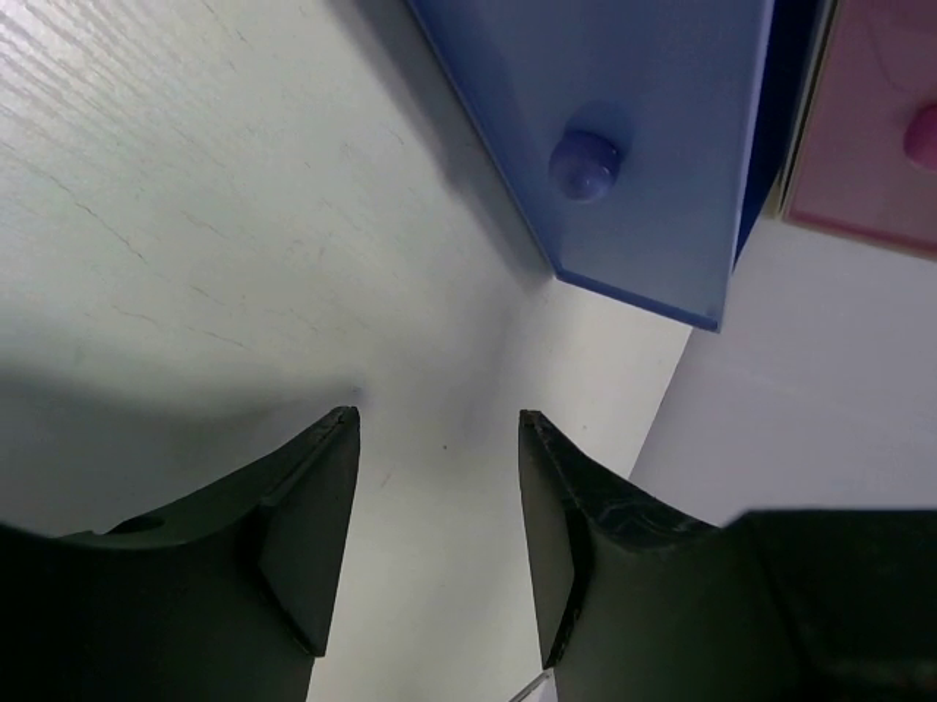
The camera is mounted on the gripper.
For my depth test, please say which of the round blue knob at (x=583, y=161) and the pink drawer at (x=857, y=183) is the farther object.
[a] the round blue knob [b] the pink drawer
=> b
Measure the width of the round blue knob at (x=583, y=161) from the image.
[a] 3 cm [b] 2 cm
=> b
Camera-to-wide blue-lavender drawer at (x=655, y=79) range?
[a] 19 cm [b] 12 cm
=> b
